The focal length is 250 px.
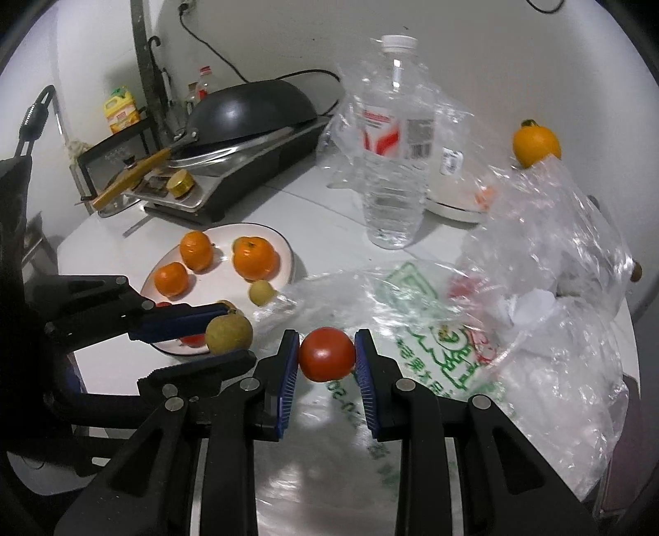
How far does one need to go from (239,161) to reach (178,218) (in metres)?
0.169

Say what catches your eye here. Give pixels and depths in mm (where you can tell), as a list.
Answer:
- printed plastic bag [416,313]: 203 mm
- water bottle [395,165]
- plate [284,248]: 254 mm
- lone orange [535,142]
- stove [237,180]: 345 mm
- red tomato [327,353]: 110 mm

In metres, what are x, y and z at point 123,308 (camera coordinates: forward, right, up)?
(0.100, -0.105, -0.020)

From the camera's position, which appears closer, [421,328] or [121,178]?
[421,328]

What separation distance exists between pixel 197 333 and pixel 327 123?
49.5cm

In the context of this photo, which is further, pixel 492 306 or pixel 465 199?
pixel 465 199

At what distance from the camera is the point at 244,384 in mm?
77

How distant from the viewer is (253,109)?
379mm

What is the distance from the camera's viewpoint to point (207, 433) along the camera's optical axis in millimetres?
62

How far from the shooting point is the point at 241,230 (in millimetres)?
290

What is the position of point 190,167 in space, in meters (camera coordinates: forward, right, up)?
(0.356, -0.226, 0.171)

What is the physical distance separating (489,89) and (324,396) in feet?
1.858

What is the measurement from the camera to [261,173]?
398 millimetres

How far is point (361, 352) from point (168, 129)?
1174 millimetres

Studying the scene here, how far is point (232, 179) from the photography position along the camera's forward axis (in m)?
0.332

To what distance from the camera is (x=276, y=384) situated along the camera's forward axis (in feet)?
0.262

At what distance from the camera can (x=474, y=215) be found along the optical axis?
27.2cm

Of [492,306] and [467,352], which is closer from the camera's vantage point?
[492,306]
